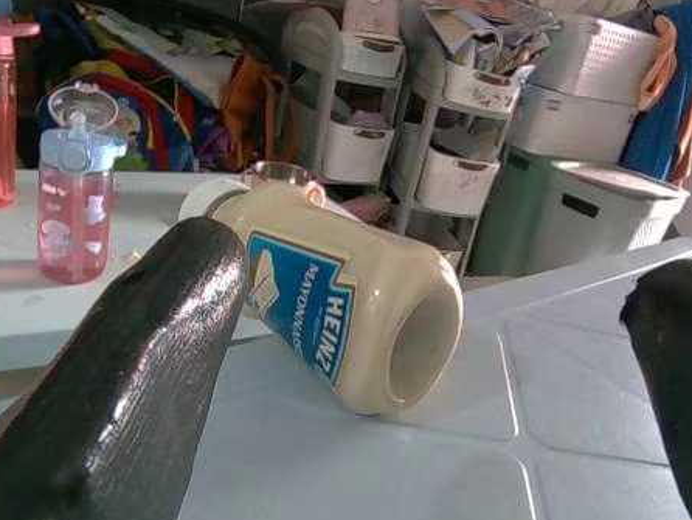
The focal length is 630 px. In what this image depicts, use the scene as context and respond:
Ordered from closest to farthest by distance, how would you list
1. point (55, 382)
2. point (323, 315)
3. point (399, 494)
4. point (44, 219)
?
point (55, 382) → point (399, 494) → point (323, 315) → point (44, 219)

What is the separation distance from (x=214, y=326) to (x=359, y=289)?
0.472ft

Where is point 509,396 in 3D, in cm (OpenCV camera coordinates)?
(5.8, 4.8, 22.2)

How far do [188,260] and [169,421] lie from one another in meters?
0.025

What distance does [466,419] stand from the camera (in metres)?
0.208

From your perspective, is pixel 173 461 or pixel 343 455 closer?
pixel 173 461

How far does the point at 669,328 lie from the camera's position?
0.087m

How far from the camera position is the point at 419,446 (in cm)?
19.2

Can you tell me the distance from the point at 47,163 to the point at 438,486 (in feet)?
2.244

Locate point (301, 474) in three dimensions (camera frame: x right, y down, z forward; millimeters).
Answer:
(-12, 59, 175)

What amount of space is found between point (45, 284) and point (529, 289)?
63.0 cm

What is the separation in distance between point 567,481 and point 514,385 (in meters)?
0.048

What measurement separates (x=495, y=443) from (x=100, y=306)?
6.01 inches

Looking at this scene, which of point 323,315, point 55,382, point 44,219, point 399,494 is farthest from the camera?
point 44,219

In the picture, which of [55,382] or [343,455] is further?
[343,455]

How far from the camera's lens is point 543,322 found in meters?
0.283

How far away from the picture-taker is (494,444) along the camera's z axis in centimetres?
19.7

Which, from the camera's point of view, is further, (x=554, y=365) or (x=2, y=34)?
(x=2, y=34)

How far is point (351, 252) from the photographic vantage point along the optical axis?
0.763 feet

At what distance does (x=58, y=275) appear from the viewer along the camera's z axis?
77.2 cm

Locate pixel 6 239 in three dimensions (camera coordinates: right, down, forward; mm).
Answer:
(-440, -26, 847)

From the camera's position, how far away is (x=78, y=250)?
29.98 inches

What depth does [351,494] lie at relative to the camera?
17.0cm
